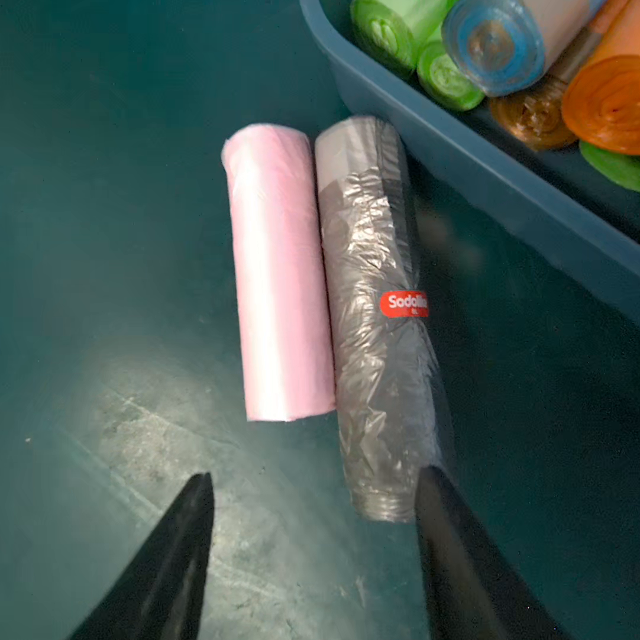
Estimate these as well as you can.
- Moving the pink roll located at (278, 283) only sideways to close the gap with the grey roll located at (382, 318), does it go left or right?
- right
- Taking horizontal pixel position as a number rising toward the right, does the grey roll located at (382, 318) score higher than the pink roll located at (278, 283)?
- yes
